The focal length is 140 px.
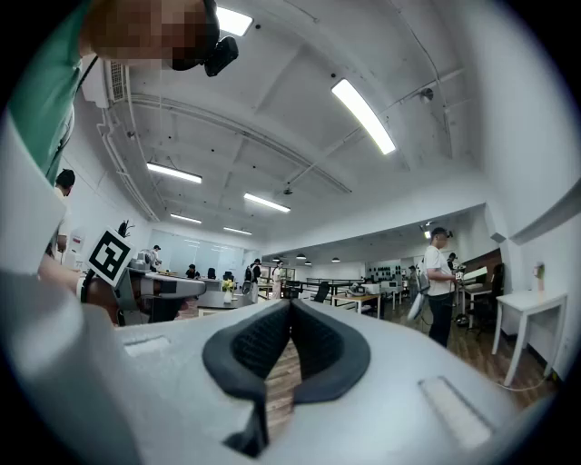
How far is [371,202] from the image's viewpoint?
307.4 centimetres

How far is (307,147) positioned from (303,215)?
2.982m

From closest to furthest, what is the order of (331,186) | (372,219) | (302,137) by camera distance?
(302,137), (372,219), (331,186)

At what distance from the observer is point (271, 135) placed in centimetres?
226.7

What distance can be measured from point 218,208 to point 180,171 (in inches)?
154.45

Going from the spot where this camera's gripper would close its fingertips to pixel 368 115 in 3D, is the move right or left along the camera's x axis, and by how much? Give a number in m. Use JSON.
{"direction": "right", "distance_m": 0.914}

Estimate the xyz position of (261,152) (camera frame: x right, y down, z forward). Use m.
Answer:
(-0.667, -1.850, 2.824)

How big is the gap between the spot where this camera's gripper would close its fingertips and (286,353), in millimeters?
2412

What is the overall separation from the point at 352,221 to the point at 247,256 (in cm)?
509.7

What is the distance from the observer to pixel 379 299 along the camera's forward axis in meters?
3.219

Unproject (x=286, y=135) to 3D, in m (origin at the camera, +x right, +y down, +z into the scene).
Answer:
(-0.089, -1.836, 2.263)

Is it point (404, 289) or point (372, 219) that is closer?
point (372, 219)

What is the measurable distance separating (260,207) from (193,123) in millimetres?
3895

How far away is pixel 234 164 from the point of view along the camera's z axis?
3.234 m

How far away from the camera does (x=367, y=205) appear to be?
316.4 centimetres

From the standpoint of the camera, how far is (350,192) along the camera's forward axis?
11.989 ft

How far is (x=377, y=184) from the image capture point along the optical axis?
301.2 centimetres

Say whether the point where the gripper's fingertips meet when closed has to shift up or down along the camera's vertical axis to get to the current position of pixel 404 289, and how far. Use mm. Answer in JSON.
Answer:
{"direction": "down", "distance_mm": 2345}

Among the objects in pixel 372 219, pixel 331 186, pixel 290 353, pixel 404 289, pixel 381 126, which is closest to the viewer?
pixel 381 126

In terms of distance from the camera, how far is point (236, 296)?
2.255 meters

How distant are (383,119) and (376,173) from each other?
1510mm

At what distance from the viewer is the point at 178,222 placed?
545.2 centimetres

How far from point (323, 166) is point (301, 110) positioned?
1375 mm

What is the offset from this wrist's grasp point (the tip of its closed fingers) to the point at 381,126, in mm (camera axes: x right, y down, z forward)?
(1149, -1396, 1170)

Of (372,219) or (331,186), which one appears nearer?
(372,219)

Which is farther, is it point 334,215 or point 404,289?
point 404,289

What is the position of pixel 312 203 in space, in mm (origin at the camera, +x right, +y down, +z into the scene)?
(787, -1064, 4886)
